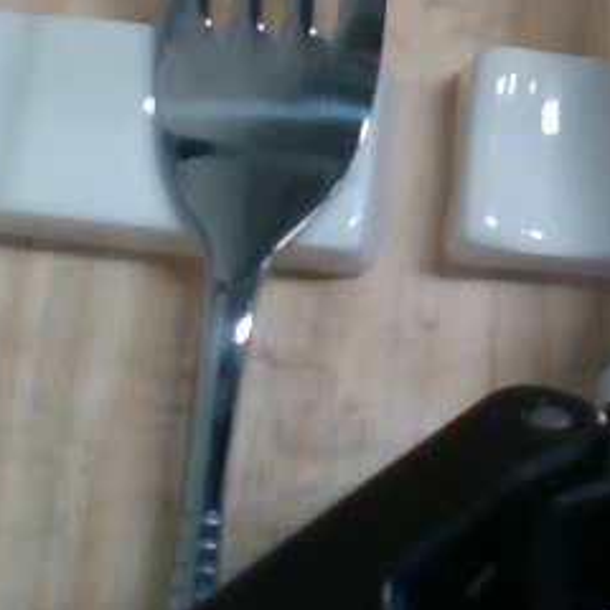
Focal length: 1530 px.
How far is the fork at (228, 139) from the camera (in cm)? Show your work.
Actual size ≈ 2.9 cm
Edge pixels: (153, 134), (358, 148)
Apparent size = sqrt((358 - 153)^2 + (148 - 134)^2) = 205 px
Distance from the camera = focal length * actual size / apparent size = 1530 * 2.9 / 205 = 21.6 cm
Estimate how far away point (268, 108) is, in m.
0.214
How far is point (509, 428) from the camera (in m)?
0.135
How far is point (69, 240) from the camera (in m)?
0.224
